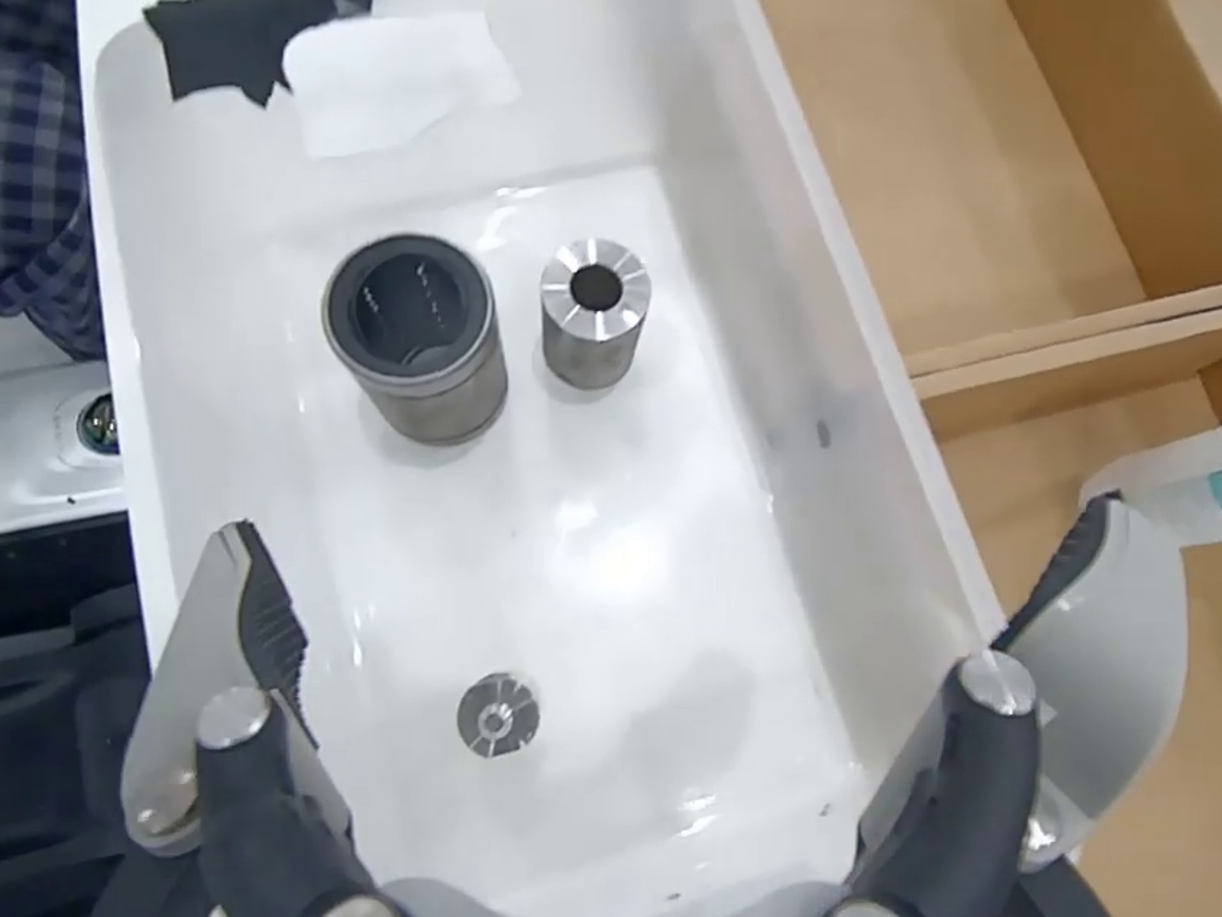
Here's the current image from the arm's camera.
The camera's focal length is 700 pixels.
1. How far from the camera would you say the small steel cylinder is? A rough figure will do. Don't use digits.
twenty-five centimetres
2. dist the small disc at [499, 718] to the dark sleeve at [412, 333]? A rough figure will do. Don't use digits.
fourteen centimetres
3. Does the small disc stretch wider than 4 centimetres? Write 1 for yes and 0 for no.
0
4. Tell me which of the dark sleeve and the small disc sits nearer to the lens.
the small disc
